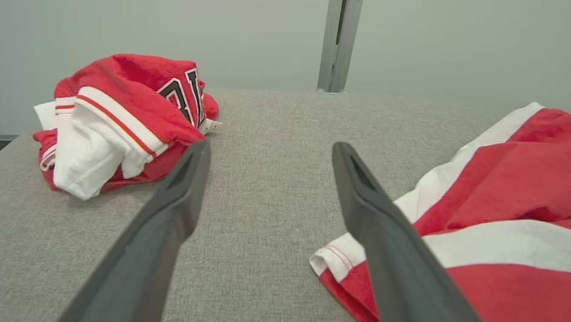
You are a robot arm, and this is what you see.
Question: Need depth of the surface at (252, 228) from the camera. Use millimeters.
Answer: Its depth is about 236 millimeters.

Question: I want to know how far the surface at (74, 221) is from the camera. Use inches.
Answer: Around 8.9 inches.

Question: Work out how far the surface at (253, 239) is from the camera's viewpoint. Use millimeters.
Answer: 229 millimeters or so.

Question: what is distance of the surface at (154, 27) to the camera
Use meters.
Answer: Its depth is about 0.646 meters.

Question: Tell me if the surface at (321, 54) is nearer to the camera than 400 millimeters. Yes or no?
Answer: No.

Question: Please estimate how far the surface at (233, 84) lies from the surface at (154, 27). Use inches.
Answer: It's about 9.2 inches.

